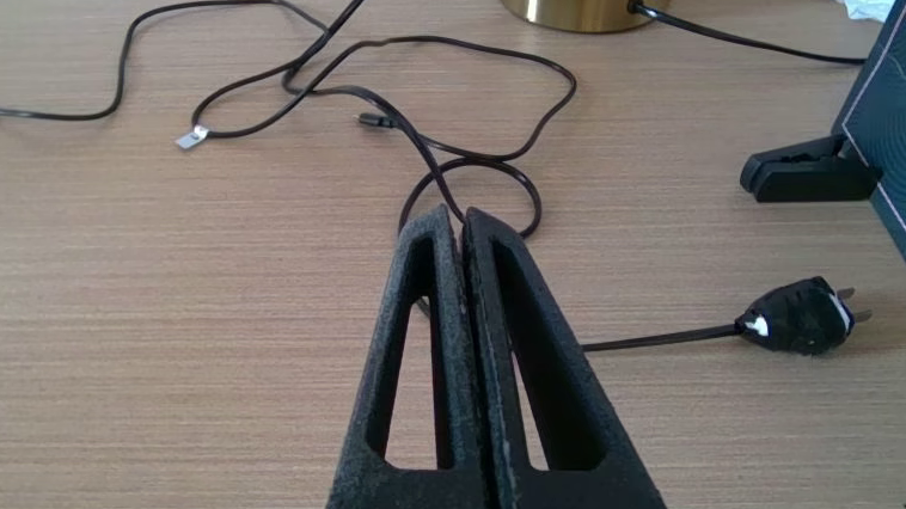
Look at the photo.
[request] How far should the jaws open to grab the black plug at <801, 320>?
[reply] 3.0 cm.
[request] Length of the black plug at <801, 320>?
a. 2.3 cm
b. 4.5 cm
[reply] b
